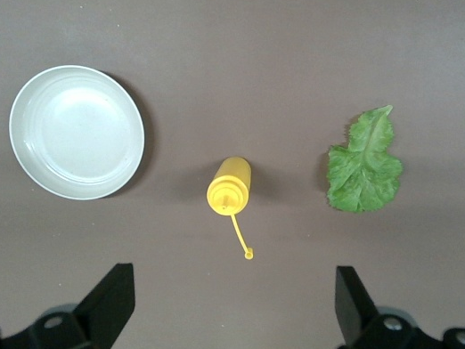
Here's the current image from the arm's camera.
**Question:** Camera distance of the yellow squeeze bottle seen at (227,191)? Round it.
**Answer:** Around 38 cm.

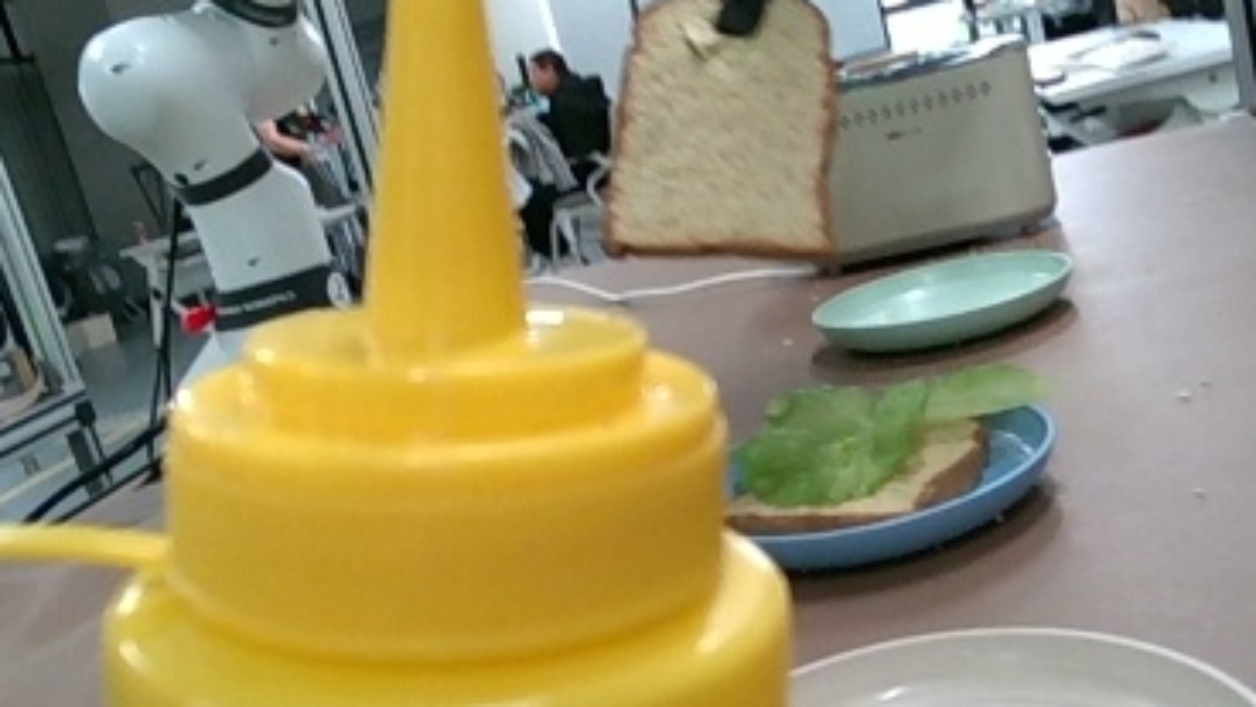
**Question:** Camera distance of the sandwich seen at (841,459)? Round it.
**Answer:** Around 67 cm.

